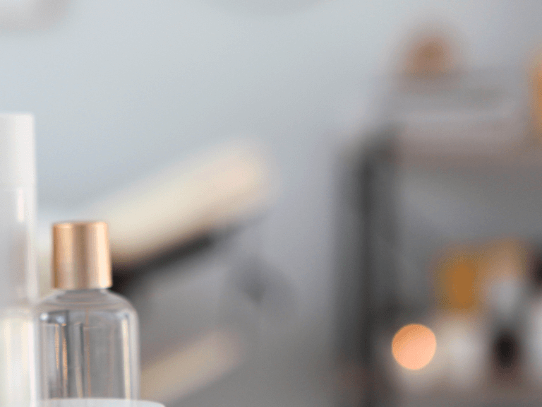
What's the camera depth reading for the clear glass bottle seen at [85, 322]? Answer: About 627 millimetres.
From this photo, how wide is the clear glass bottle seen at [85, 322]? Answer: About 44 millimetres.
